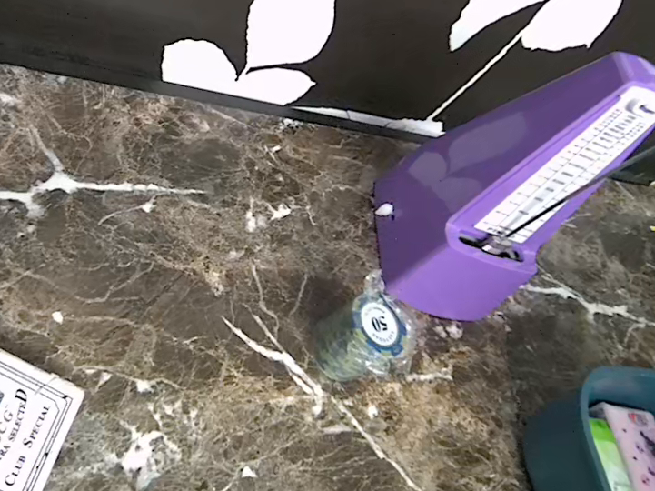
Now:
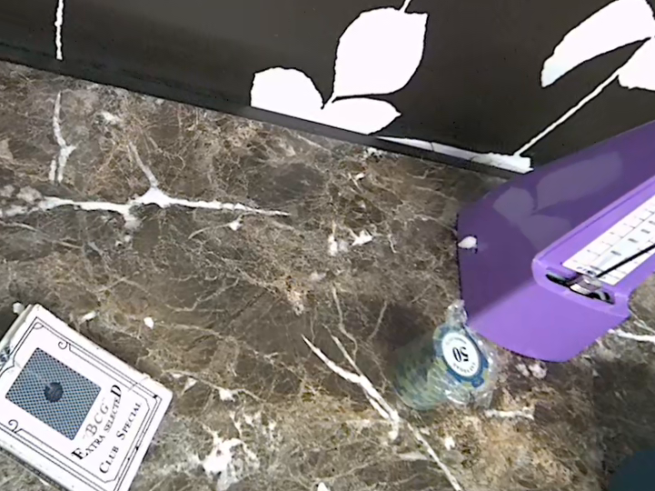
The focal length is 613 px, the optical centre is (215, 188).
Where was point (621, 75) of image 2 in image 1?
[524, 37]
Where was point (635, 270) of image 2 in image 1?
[542, 227]
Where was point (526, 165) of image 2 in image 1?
[438, 129]
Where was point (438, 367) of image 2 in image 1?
[358, 339]
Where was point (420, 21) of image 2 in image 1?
out of view
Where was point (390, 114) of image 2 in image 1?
[304, 83]
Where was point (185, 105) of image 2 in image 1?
[91, 83]
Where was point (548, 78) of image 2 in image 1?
[456, 42]
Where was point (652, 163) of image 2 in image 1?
[555, 122]
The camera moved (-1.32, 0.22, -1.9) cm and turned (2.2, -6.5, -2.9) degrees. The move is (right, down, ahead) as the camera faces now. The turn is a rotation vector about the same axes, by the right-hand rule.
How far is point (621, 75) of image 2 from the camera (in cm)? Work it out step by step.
Match in image 1: (524, 37)
Lens distortion: small, but non-square pixels can throw off triangulation
Estimated depth ≈ 51.2 cm
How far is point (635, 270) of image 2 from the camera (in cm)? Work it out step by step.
Match in image 1: (542, 227)
Lens distortion: small
With the camera's turn undone = (542, 227) rotated by (-2.2, 6.5, 2.9) degrees = (636, 274)
Disparity in y = 274 − 270 = 4 px, too small to triangulate
Estimated depth ≈ 40.5 cm
